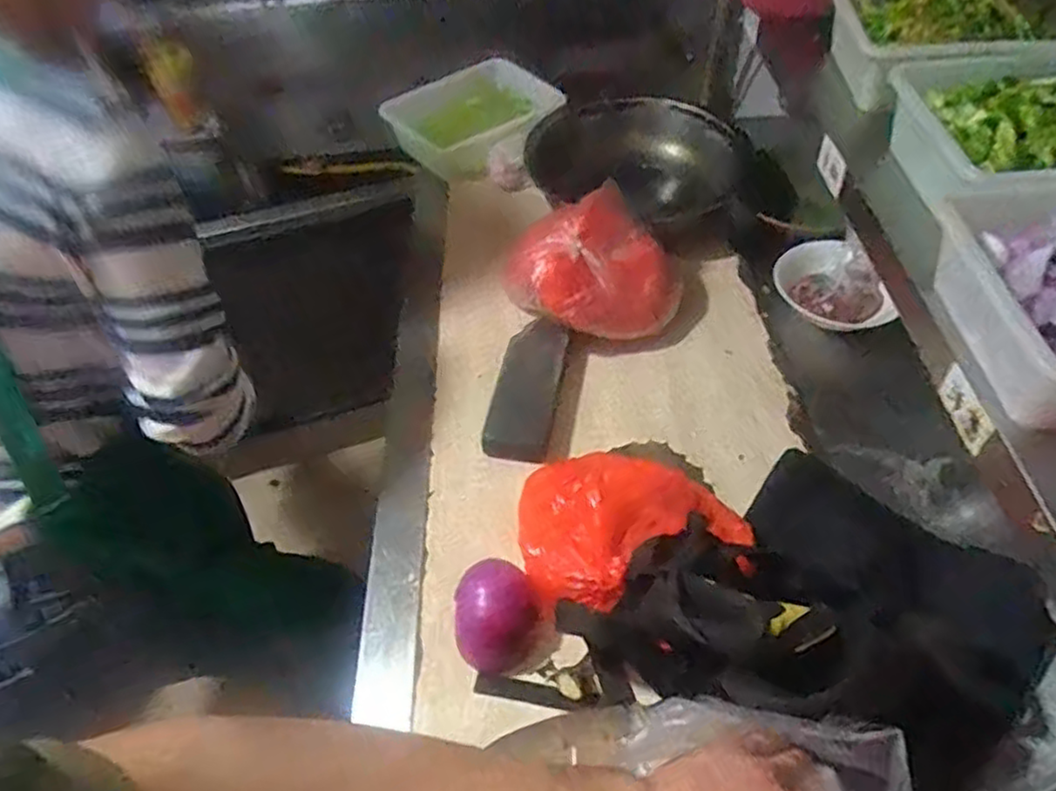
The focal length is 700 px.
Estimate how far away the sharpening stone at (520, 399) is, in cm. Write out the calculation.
Edges: (545, 318), (510, 461)
True size ≈ 17.9 cm
Size in pixels = √((545 − 510)² + (461 − 318)²) = 147 px
Distance from the camera = focal length × true size ÷ size in pixels = 700 × 17.9 ÷ 147 = 85.2 cm
